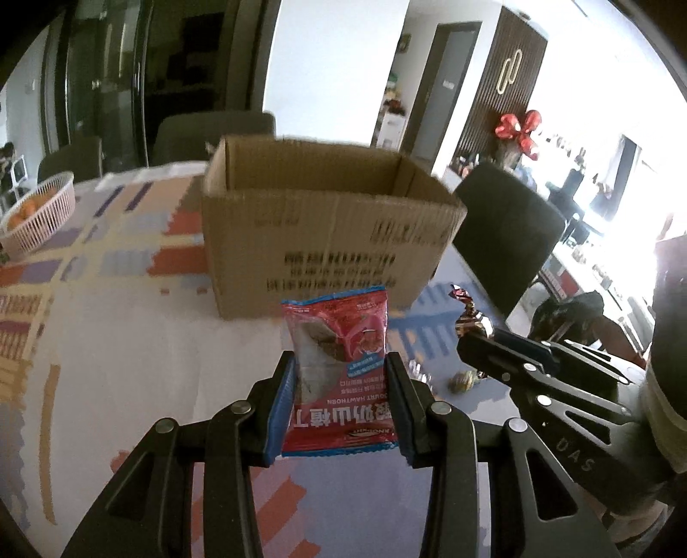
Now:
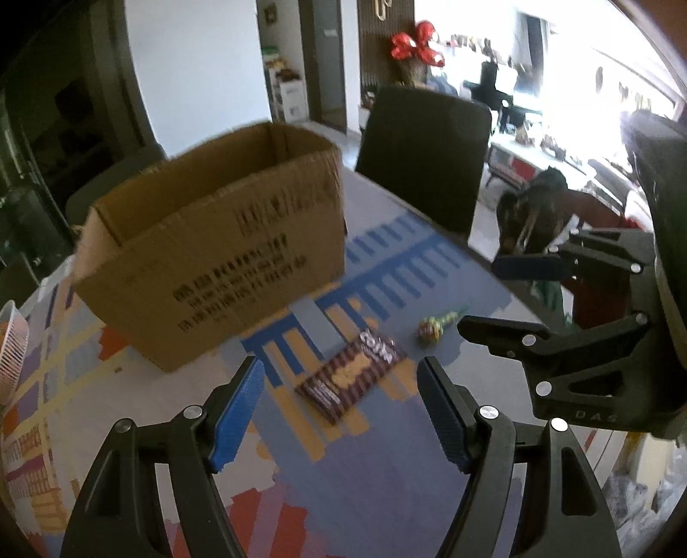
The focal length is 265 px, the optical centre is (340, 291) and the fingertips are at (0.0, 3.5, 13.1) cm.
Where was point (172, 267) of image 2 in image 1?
[304, 233]
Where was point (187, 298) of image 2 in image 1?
[293, 264]
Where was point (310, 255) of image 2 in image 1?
[399, 281]
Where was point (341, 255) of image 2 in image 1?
[418, 293]
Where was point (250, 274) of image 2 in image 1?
[352, 272]
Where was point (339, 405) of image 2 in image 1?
[377, 411]
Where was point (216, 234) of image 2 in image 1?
[354, 228]
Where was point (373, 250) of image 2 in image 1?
[437, 300]
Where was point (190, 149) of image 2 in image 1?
[332, 143]
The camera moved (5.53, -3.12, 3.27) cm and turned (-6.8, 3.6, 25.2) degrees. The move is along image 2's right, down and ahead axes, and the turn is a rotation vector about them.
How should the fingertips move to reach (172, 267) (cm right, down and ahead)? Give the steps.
In image 1: (304, 233)
Lens distortion: too large to triangulate
Depth ≈ 15.7 cm
Right of the camera ≈ -11.6 cm
Down from the camera ≈ -1.7 cm
From the fingertips = (right, down, depth) - fingertips = (-11.6, -1.7, 15.7) - (0.0, 3.5, 13.1) = (-11.6, -5.2, 2.6) cm
Between the fingers? no
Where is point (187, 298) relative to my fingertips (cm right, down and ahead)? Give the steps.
In image 1: (293, 264)
Lens distortion: too large to triangulate
Depth ≈ 18.3 cm
Right of the camera ≈ -12.0 cm
Down from the camera ≈ 0.5 cm
From the fingertips = (right, down, depth) - fingertips = (-12.0, 0.5, 18.3) - (0.0, 3.5, 13.1) = (-12.0, -3.0, 5.2) cm
Between the fingers? no
